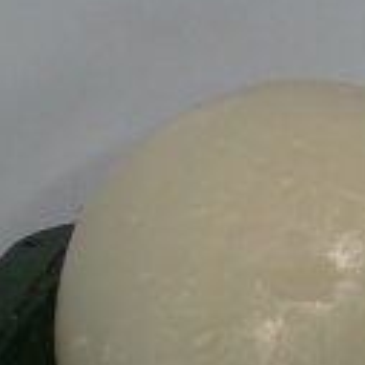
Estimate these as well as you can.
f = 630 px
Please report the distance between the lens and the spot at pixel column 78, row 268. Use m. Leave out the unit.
0.076
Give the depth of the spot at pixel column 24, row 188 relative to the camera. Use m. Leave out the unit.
0.121
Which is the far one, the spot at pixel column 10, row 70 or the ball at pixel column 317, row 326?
spot at pixel column 10, row 70
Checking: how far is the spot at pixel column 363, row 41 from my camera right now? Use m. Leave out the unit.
0.135
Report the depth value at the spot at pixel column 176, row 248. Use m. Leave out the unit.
0.070
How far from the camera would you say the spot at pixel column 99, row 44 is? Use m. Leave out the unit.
0.138
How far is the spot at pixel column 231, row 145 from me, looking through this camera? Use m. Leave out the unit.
0.077
